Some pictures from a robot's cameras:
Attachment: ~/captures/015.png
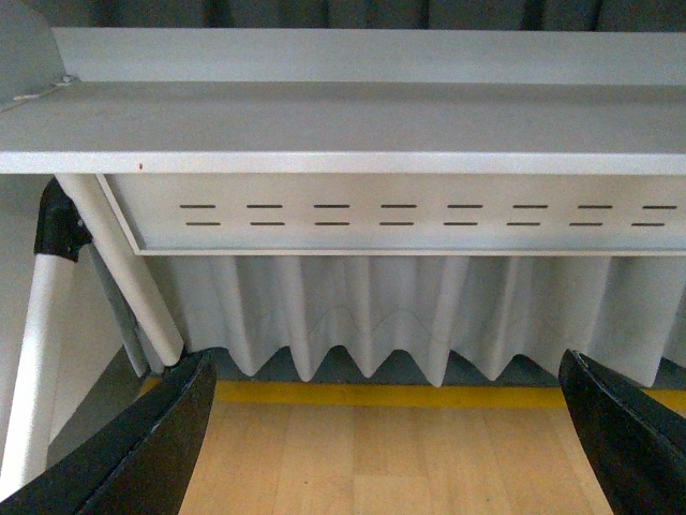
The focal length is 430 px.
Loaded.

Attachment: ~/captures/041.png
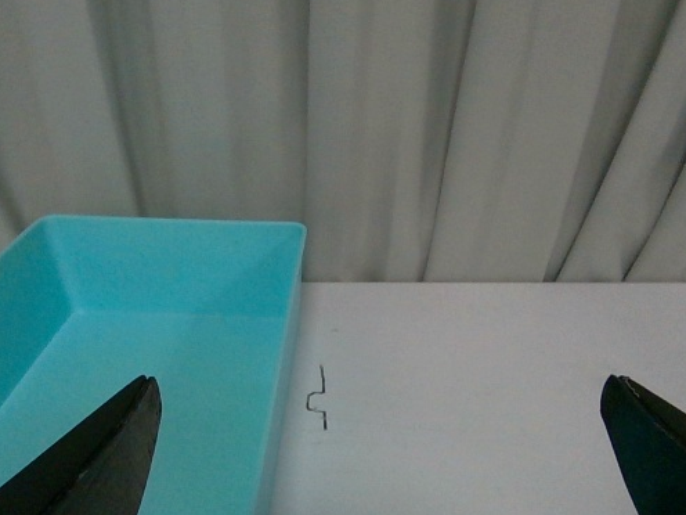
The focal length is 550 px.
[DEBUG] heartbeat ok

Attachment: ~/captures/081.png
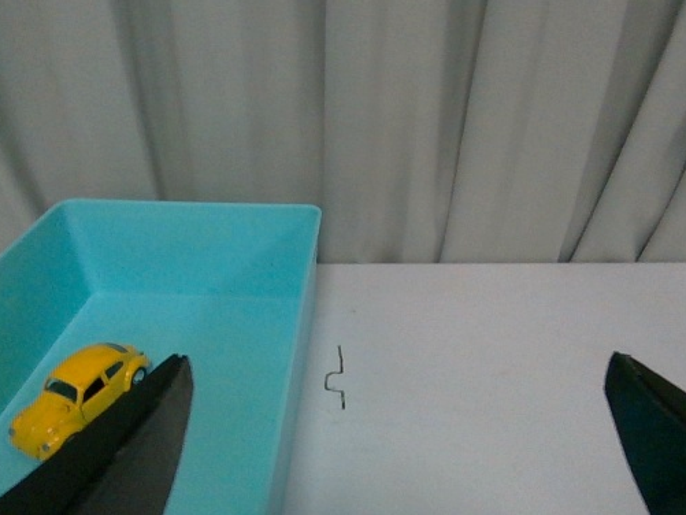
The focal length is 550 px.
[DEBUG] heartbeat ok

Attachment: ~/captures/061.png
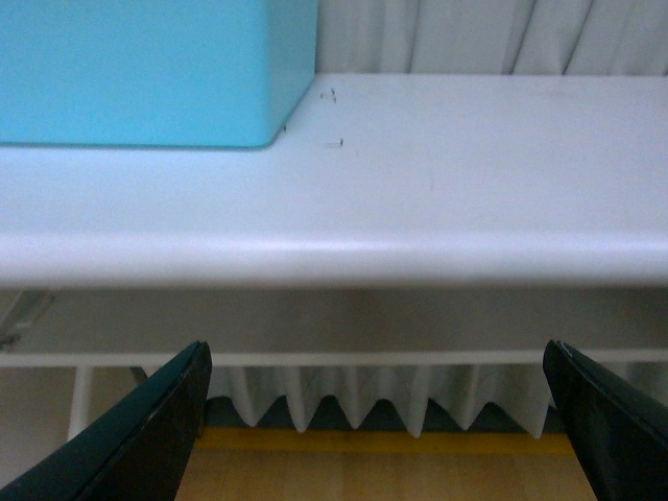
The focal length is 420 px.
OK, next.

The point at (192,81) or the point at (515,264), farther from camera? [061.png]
the point at (192,81)
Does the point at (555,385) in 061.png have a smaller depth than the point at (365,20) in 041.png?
yep
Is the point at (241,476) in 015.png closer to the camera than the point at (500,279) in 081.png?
nope
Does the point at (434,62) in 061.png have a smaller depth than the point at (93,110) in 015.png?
nope
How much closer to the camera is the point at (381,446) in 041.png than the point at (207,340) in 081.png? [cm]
7.3 cm
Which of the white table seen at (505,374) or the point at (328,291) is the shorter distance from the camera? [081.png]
the white table seen at (505,374)
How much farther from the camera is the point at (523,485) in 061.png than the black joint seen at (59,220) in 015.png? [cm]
32.3 cm
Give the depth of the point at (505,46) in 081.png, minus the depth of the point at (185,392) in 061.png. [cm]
36.2 cm
